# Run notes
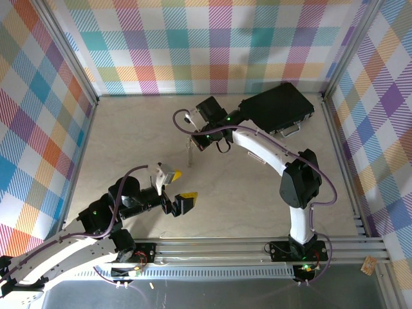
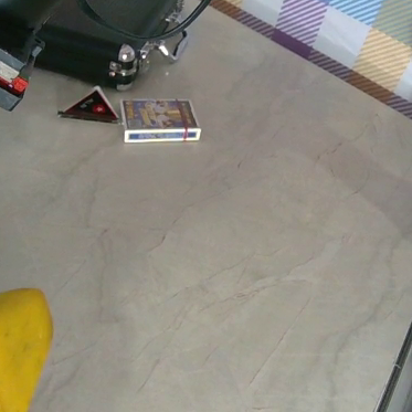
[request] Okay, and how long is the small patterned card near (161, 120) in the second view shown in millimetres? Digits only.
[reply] 86
